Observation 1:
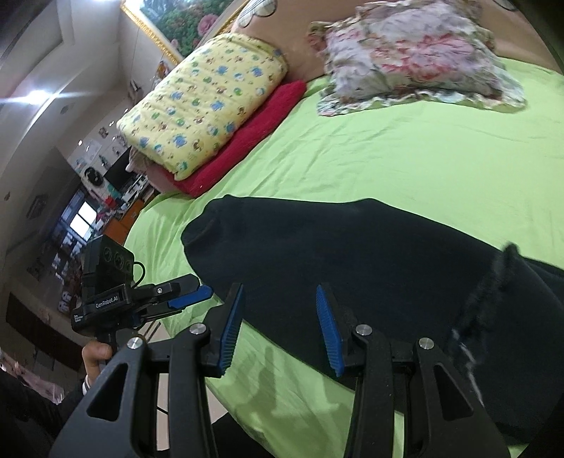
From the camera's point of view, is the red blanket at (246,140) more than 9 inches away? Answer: yes
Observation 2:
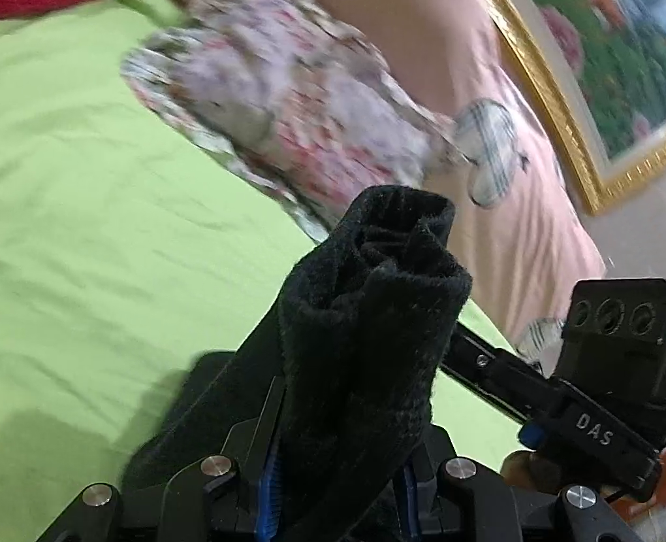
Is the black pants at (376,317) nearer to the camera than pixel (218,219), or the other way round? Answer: the black pants at (376,317)
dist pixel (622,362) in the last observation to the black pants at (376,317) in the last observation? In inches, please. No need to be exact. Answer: approx. 7 inches
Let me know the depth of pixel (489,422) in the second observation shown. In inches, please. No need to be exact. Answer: approx. 26 inches
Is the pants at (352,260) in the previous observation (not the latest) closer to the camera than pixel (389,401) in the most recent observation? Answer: no
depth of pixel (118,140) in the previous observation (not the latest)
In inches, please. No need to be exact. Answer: approx. 83 inches
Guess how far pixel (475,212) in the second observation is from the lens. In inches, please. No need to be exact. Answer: approx. 28 inches
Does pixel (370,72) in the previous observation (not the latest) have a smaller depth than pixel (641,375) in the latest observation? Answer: no
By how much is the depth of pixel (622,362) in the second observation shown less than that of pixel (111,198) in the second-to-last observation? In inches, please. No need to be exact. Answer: 78 inches
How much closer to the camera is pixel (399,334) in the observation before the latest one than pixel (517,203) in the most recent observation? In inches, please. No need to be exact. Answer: 24 inches
